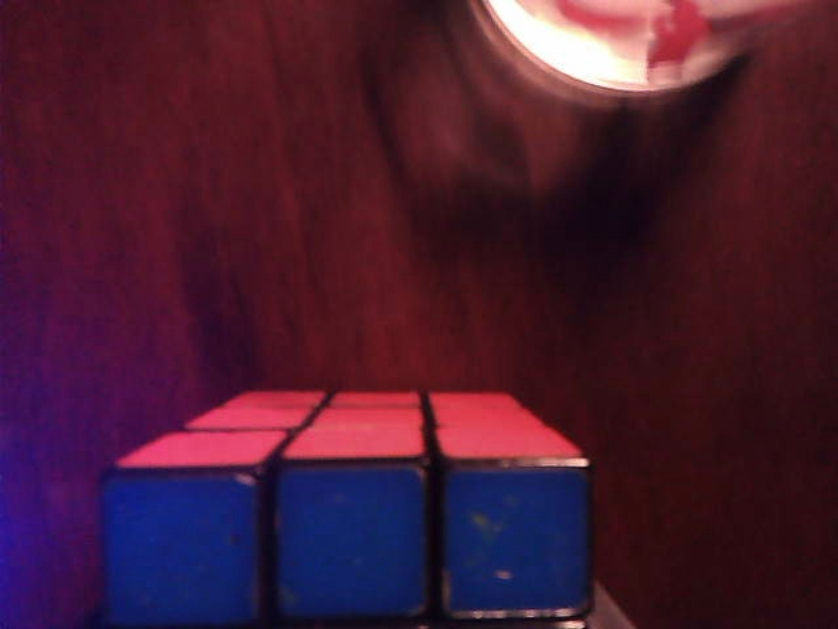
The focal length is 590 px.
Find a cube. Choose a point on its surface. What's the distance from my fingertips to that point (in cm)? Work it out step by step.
Where the fingertips would meet: at (370, 544), depth ~ 9.6 cm
Cube: at (185, 501), depth ~ 6.9 cm
Ahead = object depth - fingertip depth = 6.9 - 9.6 = -2.7 cm
Right of the fingertips ~ -1.9 cm
Down from the fingertips ~ -1.5 cm
Straight-line distance = sqrt(ahead**2 + right**2 + down**2) = sqrt((-2.7)**2 + (-1.9)**2 + (-1.5)**2) = 3.6 cm
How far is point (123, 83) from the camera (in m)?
0.127
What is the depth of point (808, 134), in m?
0.135
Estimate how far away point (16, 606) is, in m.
0.128
